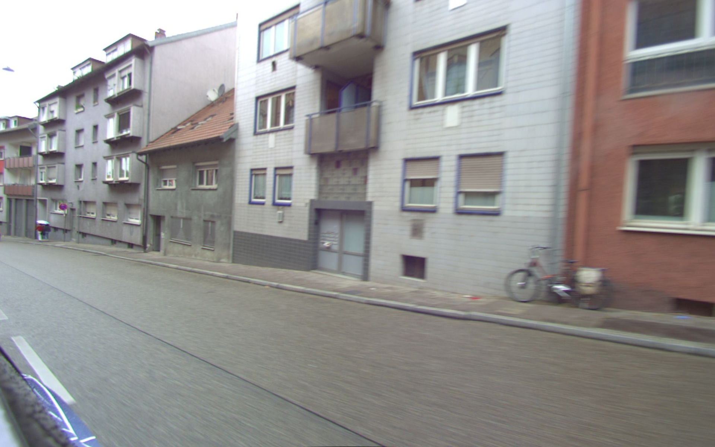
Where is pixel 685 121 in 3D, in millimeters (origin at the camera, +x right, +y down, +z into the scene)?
(5518, -1622, 6158)

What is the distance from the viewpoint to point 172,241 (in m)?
19.3

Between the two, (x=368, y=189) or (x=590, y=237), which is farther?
(x=368, y=189)

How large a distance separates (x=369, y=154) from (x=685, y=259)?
7.38 metres

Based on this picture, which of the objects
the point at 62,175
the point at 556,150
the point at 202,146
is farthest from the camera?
the point at 62,175

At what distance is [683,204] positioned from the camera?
635 centimetres

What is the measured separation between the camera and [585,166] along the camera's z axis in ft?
23.0

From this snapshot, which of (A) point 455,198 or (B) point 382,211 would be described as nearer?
(A) point 455,198

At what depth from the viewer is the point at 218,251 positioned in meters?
16.0

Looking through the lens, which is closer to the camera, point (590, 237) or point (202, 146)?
point (590, 237)

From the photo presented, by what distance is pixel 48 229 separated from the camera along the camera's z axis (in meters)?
32.4

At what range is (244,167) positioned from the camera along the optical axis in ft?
49.0

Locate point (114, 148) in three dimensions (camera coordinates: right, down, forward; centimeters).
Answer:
(-1616, -487, 2533)

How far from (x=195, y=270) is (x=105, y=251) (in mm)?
13021

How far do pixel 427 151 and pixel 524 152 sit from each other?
2364 mm

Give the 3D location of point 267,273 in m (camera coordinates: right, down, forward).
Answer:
(-2.86, 1.68, 12.61)

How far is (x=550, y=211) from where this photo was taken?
7493mm

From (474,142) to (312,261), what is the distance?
20.7 ft

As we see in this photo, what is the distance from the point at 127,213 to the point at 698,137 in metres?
27.3

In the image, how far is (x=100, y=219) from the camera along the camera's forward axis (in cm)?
2693

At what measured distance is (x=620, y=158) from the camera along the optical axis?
22.1 ft

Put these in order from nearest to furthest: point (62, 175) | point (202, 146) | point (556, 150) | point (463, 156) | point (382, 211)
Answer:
point (556, 150) < point (463, 156) < point (382, 211) < point (202, 146) < point (62, 175)

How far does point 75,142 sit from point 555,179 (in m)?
35.8
